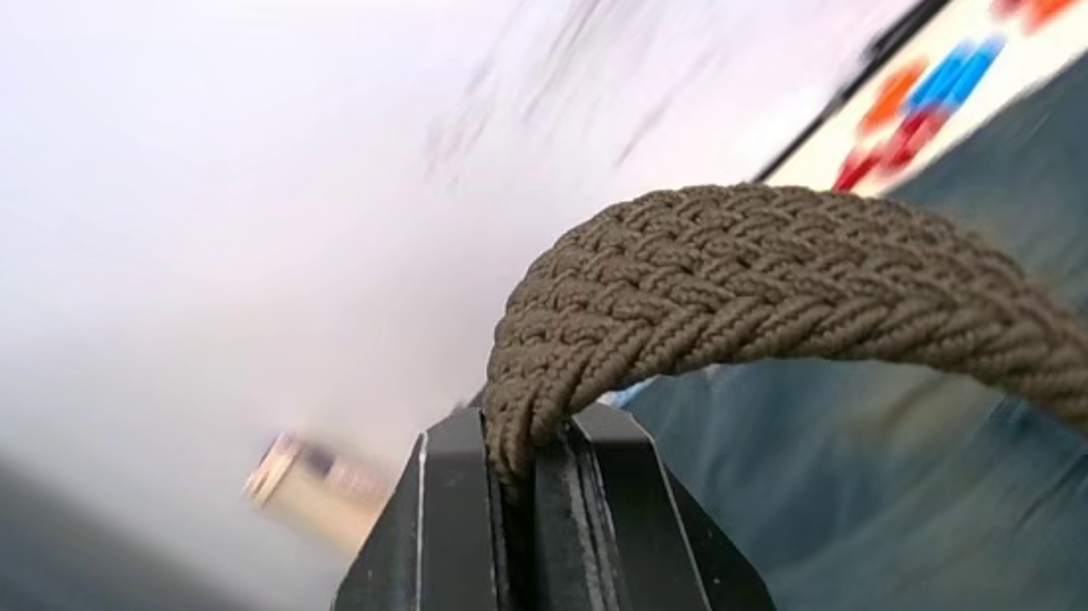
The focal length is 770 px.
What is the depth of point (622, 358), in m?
0.069
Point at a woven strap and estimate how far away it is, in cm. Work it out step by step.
Location: (780, 283)
Endpoints: (493, 346), (1070, 312)
Size in the image = √((1070 - 493)² + (346 - 312)²) = 578 px
Actual size ≈ 5.4 cm
Depth = focal length · actual size / size in the image = 770 · 5.4 / 578 = 7.2 cm
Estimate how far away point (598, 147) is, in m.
0.627
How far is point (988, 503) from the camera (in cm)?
24.8
